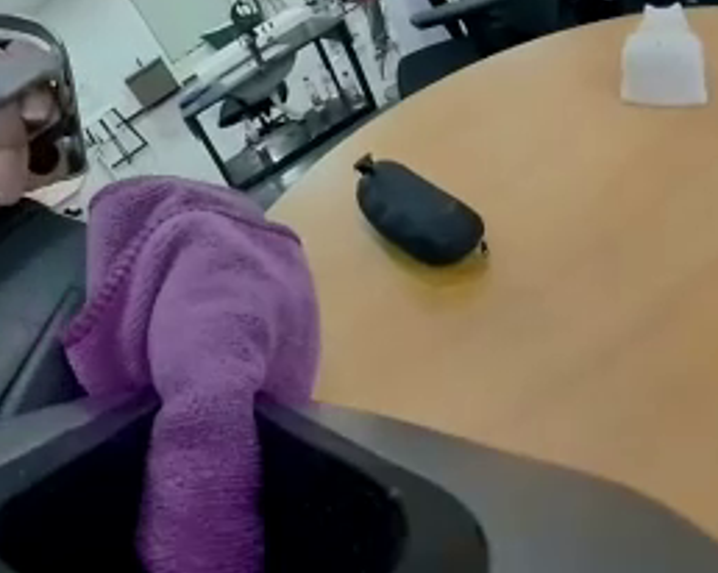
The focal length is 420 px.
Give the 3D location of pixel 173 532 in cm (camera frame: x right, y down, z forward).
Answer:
(-4.0, 6.3, 9.3)

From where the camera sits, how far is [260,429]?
10.3 centimetres

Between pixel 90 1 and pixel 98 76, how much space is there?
3.043ft

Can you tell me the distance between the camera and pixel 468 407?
319 millimetres

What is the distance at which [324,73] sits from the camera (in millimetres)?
2447

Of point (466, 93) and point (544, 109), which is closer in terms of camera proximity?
point (544, 109)

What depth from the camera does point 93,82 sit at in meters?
3.758

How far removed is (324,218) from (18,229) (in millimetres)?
428

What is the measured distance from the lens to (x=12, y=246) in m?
0.105

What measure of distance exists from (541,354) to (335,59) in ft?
8.487

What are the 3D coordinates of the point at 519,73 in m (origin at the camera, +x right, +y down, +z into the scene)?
(0.248, -0.290, 0.578)

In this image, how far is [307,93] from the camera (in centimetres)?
253.9

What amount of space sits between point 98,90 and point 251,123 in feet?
8.879

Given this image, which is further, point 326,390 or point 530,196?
point 530,196

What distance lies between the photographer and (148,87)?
3.972 metres

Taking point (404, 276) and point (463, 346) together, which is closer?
point (463, 346)

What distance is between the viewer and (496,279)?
38.2 cm

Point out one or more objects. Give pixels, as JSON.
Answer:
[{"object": "purple cloth", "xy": [193, 362]}]
